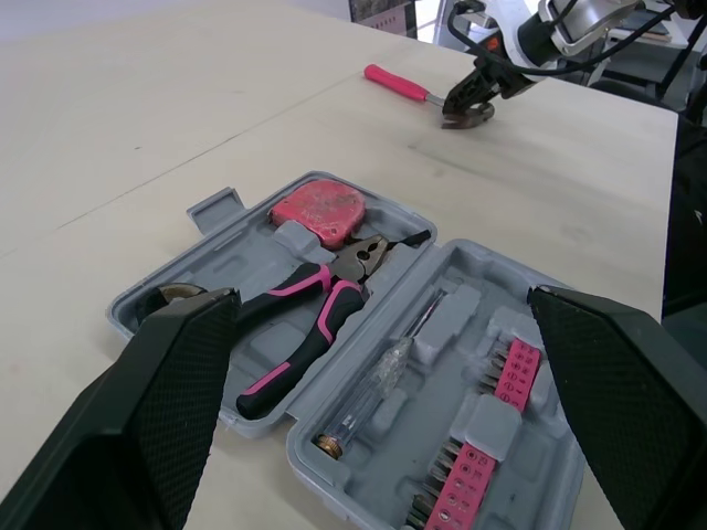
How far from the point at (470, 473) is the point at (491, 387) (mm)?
53 millimetres.

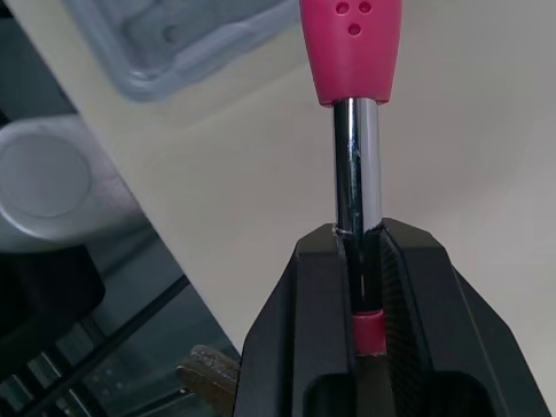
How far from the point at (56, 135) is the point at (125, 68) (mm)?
155 millimetres.

